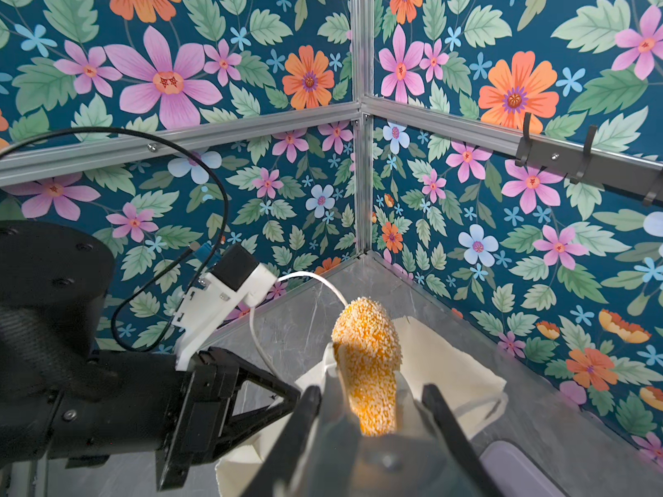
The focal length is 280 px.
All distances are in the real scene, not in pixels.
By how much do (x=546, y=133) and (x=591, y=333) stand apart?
31.7 cm

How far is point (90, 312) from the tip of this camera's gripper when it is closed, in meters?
0.138

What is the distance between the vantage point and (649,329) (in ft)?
1.161

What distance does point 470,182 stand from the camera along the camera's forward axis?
1.670ft

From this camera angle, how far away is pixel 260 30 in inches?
19.16

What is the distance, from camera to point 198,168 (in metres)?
0.539

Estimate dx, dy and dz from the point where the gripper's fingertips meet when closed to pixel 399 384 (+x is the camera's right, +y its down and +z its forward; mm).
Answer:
(13, -2, 6)

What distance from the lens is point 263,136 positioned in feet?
1.886

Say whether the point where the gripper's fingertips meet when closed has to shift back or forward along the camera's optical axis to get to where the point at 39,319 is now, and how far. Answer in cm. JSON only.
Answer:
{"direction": "forward", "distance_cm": 3.7}

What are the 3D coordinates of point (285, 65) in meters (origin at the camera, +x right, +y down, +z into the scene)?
(-0.083, -0.323, 0.532)

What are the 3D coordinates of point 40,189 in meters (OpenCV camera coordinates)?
(-0.405, -0.079, 0.444)

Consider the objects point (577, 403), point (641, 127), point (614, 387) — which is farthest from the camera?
point (577, 403)

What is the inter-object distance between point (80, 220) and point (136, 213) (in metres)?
0.070

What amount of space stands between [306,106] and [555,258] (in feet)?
1.787

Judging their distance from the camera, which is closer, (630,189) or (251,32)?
(630,189)

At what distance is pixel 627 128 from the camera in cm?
30.1

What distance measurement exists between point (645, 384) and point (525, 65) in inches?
19.27

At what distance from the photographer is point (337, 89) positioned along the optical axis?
2.016 ft

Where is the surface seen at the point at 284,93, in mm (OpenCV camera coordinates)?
(-88, -285, 555)

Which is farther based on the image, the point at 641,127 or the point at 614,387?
the point at 614,387

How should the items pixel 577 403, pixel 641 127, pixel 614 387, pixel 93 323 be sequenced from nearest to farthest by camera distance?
pixel 93 323 < pixel 641 127 < pixel 614 387 < pixel 577 403

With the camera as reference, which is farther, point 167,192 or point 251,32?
point 167,192

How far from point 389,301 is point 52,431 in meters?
0.594

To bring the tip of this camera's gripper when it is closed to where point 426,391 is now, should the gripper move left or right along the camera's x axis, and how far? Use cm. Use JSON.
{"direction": "right", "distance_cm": 1.7}

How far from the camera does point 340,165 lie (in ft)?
2.348

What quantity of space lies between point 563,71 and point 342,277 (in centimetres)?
59.4

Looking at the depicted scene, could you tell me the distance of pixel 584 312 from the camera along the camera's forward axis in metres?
0.420
